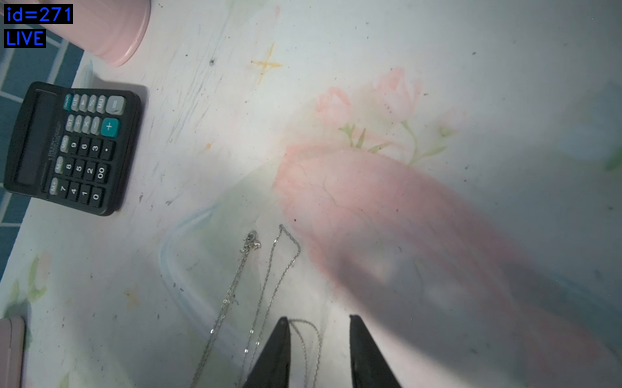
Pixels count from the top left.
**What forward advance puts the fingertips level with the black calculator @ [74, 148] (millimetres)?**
Still 157 mm.

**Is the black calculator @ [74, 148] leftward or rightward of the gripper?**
Left, judging by the image.

